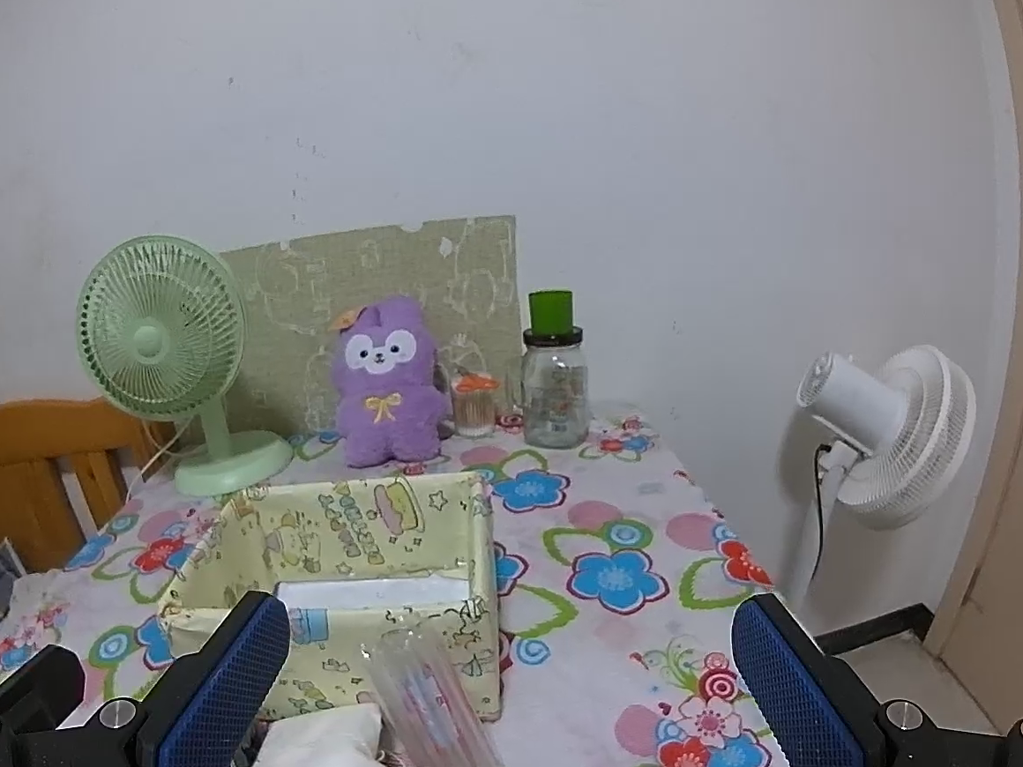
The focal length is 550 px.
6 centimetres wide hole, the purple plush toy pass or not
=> No.
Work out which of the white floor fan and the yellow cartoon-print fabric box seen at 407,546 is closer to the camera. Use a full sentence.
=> Between the white floor fan and the yellow cartoon-print fabric box seen at 407,546, the lens is nearest to the yellow cartoon-print fabric box.
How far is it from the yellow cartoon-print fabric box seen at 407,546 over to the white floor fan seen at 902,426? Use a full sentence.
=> distance from the yellow cartoon-print fabric box seen at 407,546 to the white floor fan seen at 902,426 is roughly 67.2 centimetres
